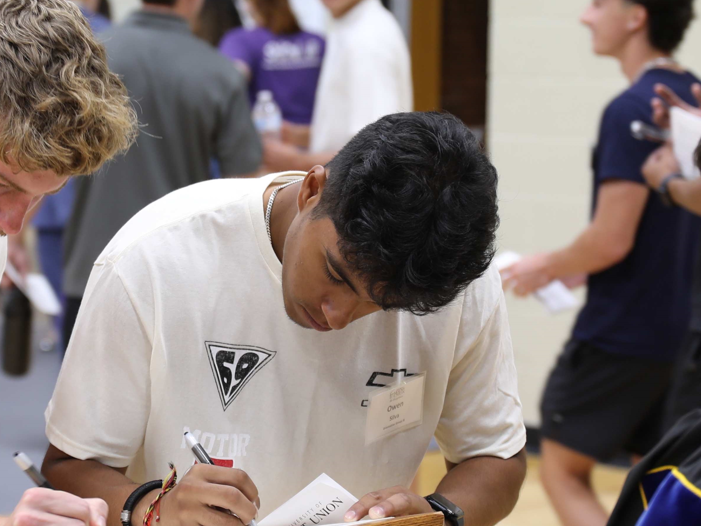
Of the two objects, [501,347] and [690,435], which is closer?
[690,435]

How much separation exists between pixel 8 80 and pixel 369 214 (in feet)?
1.24

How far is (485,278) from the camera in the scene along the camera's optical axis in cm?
204

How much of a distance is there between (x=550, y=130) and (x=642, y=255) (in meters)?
2.33

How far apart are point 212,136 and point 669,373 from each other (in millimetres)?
1403

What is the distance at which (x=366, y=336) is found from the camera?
1.92 meters

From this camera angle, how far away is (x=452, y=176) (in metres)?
1.71

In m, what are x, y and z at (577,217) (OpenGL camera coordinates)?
(0.84, 0.17, -6.24)

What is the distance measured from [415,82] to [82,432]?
5.52 m

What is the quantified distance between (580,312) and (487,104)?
294 centimetres

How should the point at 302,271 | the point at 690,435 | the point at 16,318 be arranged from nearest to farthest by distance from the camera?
1. the point at 690,435
2. the point at 302,271
3. the point at 16,318

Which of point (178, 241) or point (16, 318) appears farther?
point (16, 318)

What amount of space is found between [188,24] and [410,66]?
2.17 metres

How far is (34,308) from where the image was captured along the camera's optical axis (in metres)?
7.41

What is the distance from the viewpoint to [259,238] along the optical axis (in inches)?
74.2

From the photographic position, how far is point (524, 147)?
6359 mm

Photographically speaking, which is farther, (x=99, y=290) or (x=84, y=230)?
(x=84, y=230)

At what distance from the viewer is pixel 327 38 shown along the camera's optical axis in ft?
20.8

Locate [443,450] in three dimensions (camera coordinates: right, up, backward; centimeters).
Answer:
(12, -23, -211)

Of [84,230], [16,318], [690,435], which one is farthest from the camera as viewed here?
[16,318]

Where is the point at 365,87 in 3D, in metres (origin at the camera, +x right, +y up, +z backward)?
(0.05, 0.56, -5.38)

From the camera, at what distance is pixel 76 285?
4678 mm

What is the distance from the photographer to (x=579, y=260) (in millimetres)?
3961
